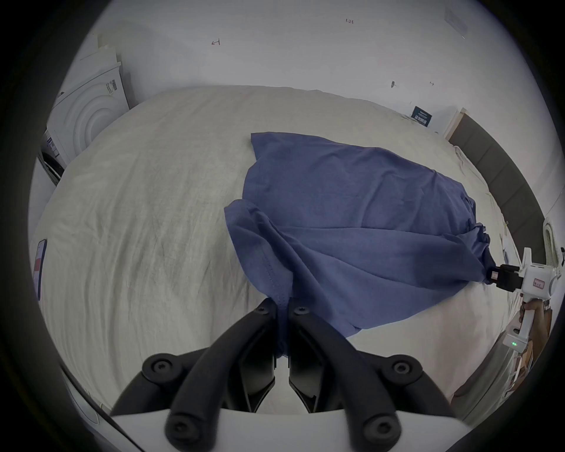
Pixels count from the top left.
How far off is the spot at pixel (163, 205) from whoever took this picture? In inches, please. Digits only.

7.9

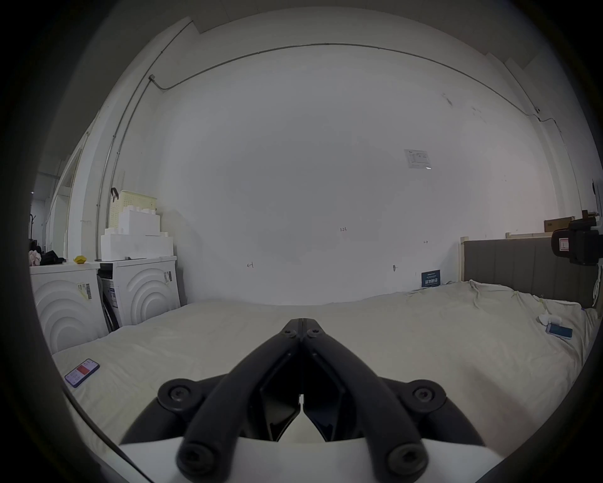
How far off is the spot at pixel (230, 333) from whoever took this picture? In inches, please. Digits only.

26.0

